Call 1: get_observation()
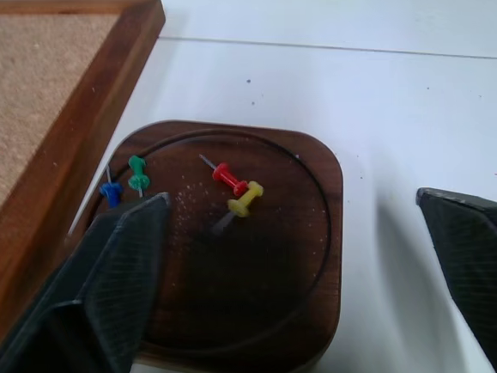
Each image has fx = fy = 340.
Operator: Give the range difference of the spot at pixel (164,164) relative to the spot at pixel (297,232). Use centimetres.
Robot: 2.1 cm
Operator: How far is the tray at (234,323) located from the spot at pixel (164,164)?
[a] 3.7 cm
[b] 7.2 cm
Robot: b
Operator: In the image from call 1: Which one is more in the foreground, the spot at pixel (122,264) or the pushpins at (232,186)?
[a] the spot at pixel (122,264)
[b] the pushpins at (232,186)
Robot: a
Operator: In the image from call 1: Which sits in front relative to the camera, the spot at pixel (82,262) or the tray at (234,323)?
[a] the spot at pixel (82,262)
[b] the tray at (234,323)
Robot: a
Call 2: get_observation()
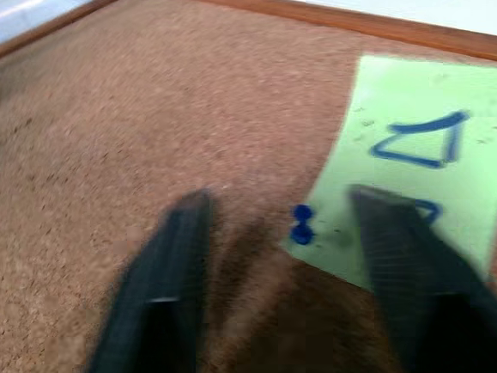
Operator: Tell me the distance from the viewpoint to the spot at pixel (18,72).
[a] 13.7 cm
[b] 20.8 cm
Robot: b
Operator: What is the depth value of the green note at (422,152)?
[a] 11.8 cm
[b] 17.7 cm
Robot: a
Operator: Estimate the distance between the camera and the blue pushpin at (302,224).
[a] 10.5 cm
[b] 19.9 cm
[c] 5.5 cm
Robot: a
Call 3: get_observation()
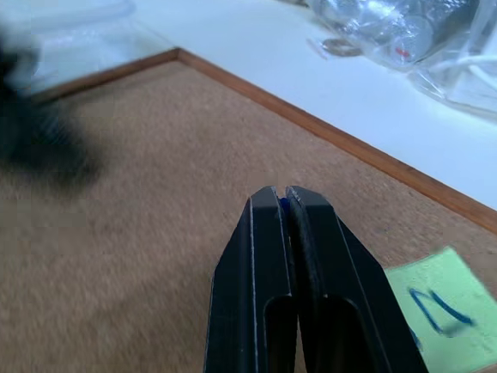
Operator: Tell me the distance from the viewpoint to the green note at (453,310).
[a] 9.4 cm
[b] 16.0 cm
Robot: b
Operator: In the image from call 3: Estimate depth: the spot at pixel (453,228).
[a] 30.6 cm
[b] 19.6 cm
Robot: b
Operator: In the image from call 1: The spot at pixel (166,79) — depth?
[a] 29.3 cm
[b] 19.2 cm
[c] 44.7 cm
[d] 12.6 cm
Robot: b
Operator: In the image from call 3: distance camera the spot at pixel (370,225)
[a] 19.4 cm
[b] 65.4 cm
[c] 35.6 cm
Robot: a
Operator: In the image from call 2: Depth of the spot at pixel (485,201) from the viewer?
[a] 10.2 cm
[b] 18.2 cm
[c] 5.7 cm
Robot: a
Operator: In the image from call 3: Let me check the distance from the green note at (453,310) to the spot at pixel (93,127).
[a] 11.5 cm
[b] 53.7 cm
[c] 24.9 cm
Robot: c
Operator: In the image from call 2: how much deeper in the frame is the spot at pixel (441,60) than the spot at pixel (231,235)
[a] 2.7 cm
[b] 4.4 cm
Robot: b
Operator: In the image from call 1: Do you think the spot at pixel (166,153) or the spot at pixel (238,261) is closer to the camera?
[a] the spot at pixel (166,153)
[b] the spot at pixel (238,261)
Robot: b
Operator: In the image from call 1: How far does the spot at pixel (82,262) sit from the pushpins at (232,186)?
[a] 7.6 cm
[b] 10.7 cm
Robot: a
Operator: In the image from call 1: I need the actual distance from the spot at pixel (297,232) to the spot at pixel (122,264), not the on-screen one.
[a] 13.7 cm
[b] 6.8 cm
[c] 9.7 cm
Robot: b
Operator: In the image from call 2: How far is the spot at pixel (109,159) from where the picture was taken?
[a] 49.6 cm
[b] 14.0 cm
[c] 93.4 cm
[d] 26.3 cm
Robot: b
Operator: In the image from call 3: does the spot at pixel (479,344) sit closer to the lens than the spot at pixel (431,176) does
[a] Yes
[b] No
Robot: a
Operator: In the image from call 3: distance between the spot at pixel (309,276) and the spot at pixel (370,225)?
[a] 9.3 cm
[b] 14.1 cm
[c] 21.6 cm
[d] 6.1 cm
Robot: b
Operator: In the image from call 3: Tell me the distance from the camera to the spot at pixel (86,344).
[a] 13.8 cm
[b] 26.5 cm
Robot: a
